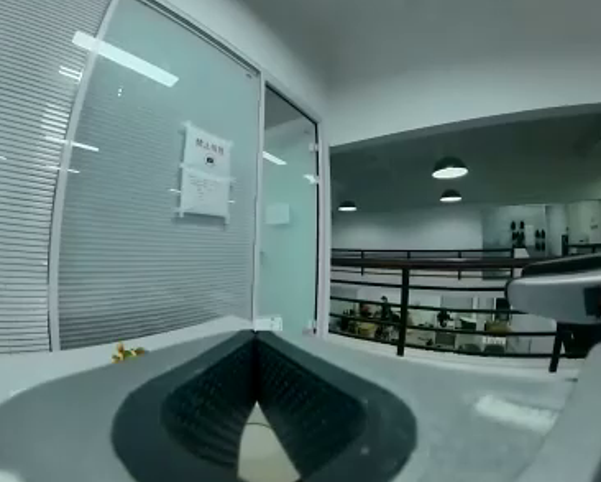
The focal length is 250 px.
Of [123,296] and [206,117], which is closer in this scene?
[123,296]

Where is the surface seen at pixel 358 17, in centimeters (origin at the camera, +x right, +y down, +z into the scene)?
(69.9, -222.8, 196.5)

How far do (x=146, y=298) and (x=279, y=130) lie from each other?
4.915 feet

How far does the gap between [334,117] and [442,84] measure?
1078mm

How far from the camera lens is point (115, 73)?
727 millimetres

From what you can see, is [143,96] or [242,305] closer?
[143,96]

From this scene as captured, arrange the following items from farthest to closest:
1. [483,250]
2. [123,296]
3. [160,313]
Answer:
[483,250], [160,313], [123,296]

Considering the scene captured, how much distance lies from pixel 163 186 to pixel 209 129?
0.44 meters

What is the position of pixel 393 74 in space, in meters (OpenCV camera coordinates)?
(0.957, -1.560, 2.076)

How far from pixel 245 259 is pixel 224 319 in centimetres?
44.7

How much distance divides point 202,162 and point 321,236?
138.2 centimetres

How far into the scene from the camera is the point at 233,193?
4.448 feet

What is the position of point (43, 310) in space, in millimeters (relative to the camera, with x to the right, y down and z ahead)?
(-870, 277, 580)

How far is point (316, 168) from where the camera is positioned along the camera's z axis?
2.30m

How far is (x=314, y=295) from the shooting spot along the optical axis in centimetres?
227.5

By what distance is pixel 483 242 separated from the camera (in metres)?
5.43

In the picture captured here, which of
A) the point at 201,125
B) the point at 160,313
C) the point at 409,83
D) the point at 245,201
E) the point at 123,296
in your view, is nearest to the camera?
the point at 123,296

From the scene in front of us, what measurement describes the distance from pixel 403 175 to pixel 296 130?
4234 millimetres

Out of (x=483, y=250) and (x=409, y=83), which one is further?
(x=483, y=250)

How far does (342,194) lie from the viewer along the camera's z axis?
19.899ft

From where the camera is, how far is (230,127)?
1316 millimetres

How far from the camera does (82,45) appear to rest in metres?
0.58

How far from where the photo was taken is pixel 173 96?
3.224 ft
